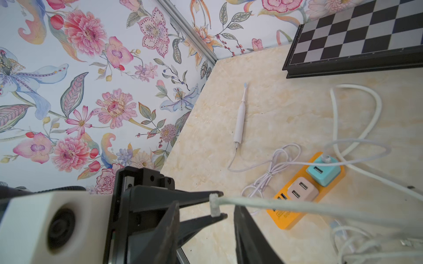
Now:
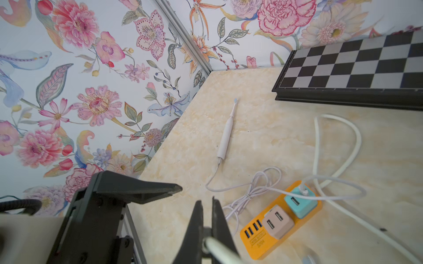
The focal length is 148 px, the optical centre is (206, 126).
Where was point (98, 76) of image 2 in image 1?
[112, 81]
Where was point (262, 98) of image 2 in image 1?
[273, 78]
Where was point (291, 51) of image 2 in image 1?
[299, 25]
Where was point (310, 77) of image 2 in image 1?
[321, 49]
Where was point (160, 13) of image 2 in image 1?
[161, 10]
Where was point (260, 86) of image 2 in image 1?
[269, 67]
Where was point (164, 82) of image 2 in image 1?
[172, 78]
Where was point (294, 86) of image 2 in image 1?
[305, 61]
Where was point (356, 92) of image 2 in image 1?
[373, 56]
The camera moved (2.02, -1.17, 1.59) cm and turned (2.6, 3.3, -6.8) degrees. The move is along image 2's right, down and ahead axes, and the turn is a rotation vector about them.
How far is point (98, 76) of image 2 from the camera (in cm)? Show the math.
In image 1: (112, 81)
Lens distortion: small
Corrected for the turn = (112, 81) rotated by (-2.6, -3.3, 6.8) degrees = (107, 75)
Disparity in x = 107 - 98 = 9 px, too small to triangulate
Depth ≈ 55.5 cm
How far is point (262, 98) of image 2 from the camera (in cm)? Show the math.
In image 1: (273, 78)
Lens distortion: small
Corrected for the turn = (273, 78) rotated by (-2.6, -3.3, 6.8) degrees = (267, 94)
Disparity in x = 267 - 262 = 5 px, too small to triangulate
Depth ≈ 48.6 cm
